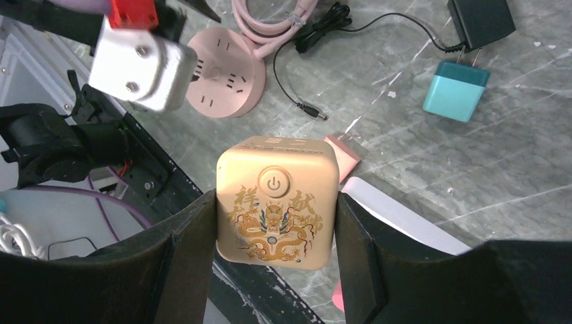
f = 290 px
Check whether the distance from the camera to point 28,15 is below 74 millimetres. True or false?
false
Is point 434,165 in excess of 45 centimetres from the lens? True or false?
false
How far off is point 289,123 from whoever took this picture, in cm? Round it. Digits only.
34
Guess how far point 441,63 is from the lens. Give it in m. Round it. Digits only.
0.25
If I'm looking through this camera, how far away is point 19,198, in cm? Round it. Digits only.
57
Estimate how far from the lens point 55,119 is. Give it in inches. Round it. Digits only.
13
